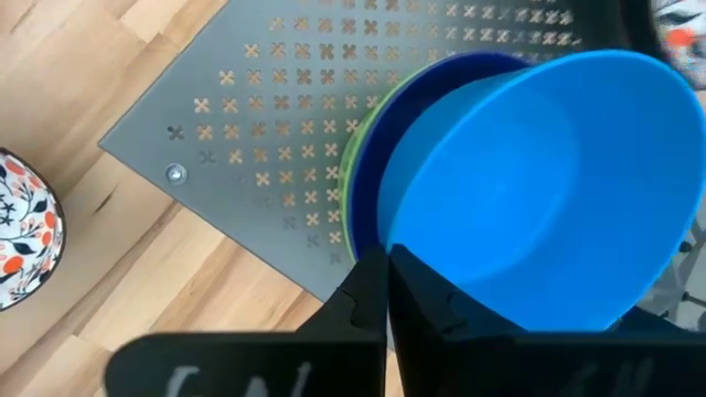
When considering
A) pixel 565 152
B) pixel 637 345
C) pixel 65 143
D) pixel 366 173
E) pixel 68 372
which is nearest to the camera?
pixel 637 345

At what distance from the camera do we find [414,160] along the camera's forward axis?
0.108 meters

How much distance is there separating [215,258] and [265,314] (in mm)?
75

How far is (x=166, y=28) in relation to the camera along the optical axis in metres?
0.267

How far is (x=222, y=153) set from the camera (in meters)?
0.159

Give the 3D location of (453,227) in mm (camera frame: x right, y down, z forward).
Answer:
(42, 11, 152)

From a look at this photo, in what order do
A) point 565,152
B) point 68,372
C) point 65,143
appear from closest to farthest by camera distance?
point 565,152, point 65,143, point 68,372

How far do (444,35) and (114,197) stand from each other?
0.269 meters

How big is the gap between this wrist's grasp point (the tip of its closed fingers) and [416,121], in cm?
5.3

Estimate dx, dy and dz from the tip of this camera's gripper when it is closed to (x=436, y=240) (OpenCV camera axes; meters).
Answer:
(0.023, -0.003, 0.040)

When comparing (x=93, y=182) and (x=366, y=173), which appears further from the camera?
(x=93, y=182)

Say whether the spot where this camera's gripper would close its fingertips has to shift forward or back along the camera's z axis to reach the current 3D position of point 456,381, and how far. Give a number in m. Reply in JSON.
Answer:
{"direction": "back", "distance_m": 0.057}

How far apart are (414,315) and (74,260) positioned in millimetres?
314

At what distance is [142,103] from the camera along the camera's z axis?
14.4 cm

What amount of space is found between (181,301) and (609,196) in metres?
0.324

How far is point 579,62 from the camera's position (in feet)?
0.357

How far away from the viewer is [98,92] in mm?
261

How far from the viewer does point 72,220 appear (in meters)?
0.273

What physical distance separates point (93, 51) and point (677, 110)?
334 millimetres

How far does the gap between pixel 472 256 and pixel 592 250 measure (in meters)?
0.050

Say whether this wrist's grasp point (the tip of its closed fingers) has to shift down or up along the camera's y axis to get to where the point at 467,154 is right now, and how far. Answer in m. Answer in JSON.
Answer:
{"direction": "up", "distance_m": 0.038}

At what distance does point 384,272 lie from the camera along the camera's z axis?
8.4 cm

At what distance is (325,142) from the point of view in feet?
0.573

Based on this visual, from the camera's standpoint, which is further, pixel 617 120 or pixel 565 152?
pixel 565 152

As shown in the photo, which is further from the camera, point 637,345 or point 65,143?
point 65,143

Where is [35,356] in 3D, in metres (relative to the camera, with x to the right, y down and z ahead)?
(-0.258, 0.125, 0.285)

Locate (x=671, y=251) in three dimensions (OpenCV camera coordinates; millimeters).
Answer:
(120, 19, 134)
